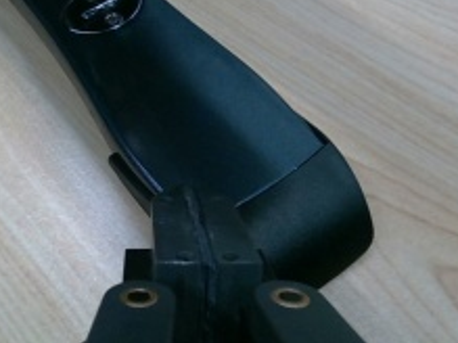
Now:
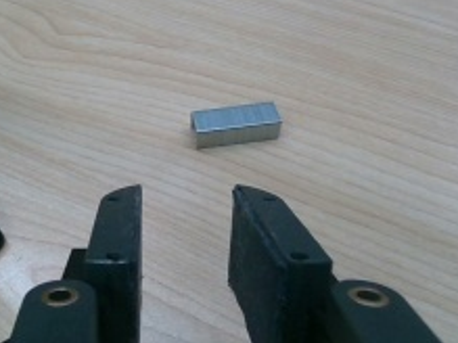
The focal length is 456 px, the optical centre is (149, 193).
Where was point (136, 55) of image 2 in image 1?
out of view
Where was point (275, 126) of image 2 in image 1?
out of view
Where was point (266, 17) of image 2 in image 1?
out of view
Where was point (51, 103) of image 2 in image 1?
[431, 35]
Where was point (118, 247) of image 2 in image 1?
on the gripper
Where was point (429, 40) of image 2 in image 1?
out of view
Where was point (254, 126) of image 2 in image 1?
out of view
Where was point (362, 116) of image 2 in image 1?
out of view
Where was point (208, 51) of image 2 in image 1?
out of view
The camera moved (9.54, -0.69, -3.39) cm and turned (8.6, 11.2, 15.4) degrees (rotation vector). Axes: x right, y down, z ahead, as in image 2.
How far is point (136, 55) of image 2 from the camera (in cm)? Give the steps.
Same point in image 1: out of view, so can't triangulate
Estimated depth ≈ 22.9 cm
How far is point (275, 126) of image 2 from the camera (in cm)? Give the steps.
Same point in image 1: out of view, so can't triangulate
Estimated depth ≈ 18.2 cm
